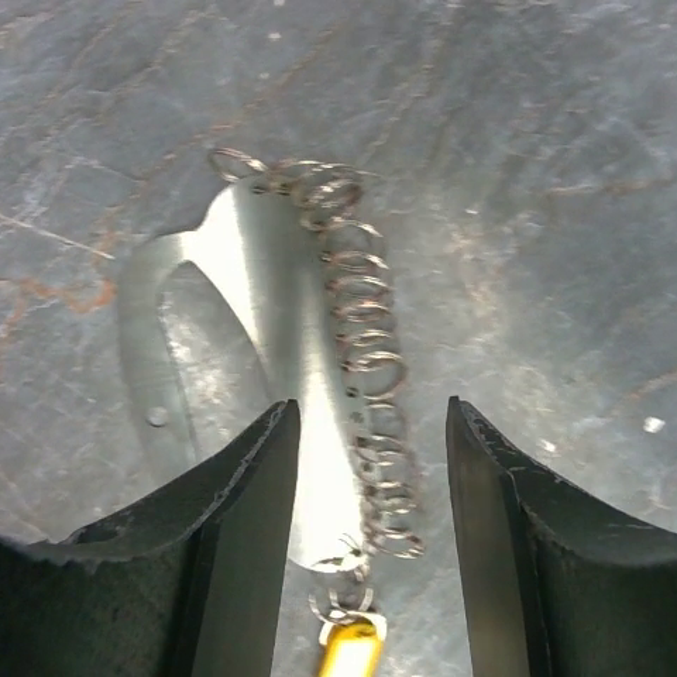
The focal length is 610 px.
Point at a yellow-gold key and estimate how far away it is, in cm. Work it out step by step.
Pixel: (354, 638)
Edges: (320, 644), (382, 644)
Apparent span = 382 - 320 = 62 px
Physical span ≈ 2.5 cm
Depth = focal length * physical span / apparent span = 610 * 2.5 / 62 = 24.6 cm
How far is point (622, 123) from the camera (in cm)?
22.0
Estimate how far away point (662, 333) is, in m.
0.239
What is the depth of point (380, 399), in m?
0.229
